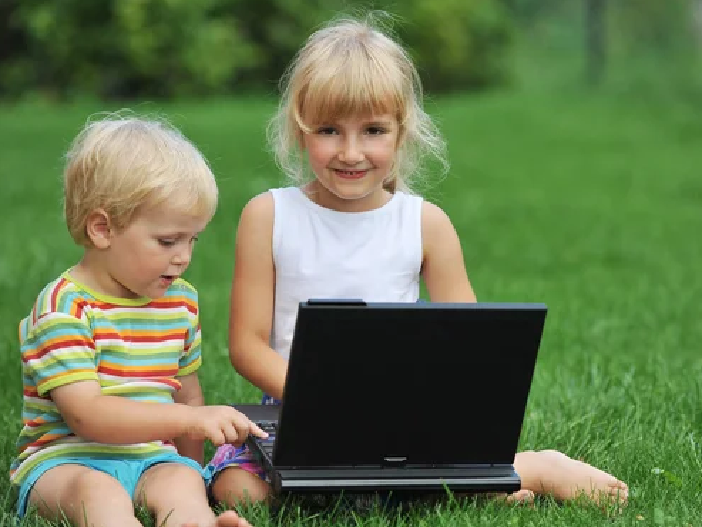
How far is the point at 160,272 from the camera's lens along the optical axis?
6530mm

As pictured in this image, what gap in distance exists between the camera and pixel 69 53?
114 feet

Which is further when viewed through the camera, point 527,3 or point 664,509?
point 527,3

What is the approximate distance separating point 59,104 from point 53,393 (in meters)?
27.5

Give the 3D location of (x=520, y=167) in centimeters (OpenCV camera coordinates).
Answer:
(144, -82, 2319)

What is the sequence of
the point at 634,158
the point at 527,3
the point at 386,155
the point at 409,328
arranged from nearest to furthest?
the point at 409,328
the point at 386,155
the point at 634,158
the point at 527,3

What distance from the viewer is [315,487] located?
619 cm

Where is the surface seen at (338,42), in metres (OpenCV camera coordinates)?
(-0.03, -0.59, 7.22)

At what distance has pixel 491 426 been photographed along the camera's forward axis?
6375mm

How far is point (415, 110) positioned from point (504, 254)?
8.56 meters

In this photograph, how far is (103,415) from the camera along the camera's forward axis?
6.22 metres

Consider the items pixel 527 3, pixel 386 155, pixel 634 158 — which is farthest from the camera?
pixel 527 3

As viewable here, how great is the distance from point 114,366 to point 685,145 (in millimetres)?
19002

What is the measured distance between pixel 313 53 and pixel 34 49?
29356mm

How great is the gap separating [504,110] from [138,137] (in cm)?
2441

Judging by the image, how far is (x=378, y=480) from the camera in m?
6.25

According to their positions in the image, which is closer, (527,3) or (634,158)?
(634,158)

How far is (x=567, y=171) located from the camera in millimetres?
22660

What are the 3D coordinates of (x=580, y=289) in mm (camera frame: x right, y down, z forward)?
(1155, 133, 13712)

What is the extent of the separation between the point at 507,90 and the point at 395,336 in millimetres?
35688

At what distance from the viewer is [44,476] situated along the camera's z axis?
648cm

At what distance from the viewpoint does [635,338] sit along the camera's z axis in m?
11.6
